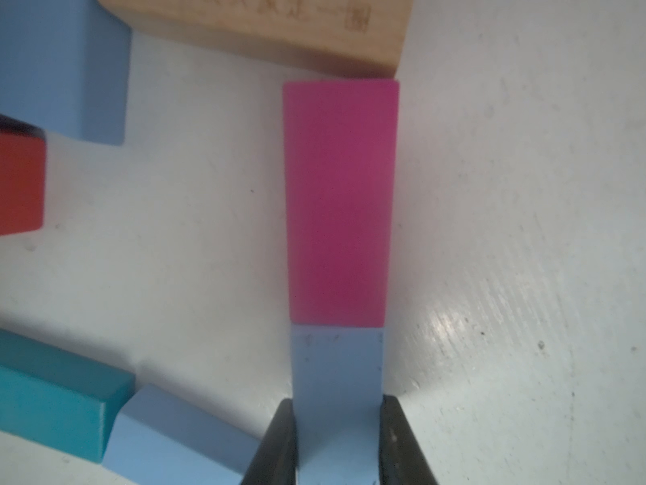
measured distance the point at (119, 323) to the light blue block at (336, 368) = 81 millimeters
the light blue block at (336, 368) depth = 77 millimeters
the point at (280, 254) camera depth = 86 millimeters
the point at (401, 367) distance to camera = 95 millimeters
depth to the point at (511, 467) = 102 millimeters
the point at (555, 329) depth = 89 millimeters
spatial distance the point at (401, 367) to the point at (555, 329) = 48 millimeters
